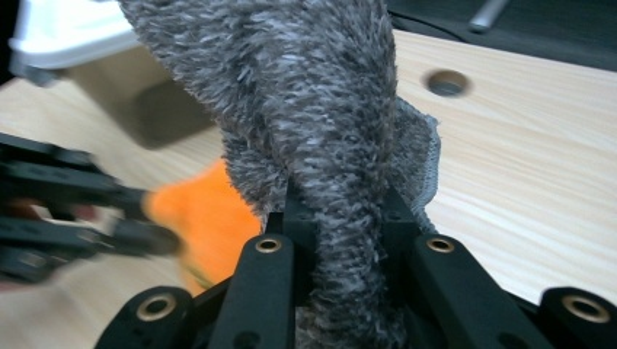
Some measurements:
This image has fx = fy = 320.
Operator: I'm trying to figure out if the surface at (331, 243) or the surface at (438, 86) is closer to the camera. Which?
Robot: The surface at (331, 243) is the nearer one.
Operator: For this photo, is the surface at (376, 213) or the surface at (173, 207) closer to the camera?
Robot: The closer one is the surface at (376, 213).
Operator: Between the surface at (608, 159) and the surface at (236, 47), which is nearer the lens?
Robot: Pretty sure it's the surface at (236, 47).
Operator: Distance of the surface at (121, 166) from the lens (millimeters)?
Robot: The depth is 333 mm.
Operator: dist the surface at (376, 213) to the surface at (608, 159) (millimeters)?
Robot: I'd say 312 mm.
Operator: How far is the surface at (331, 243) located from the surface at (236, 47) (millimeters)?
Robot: Estimated: 55 mm.
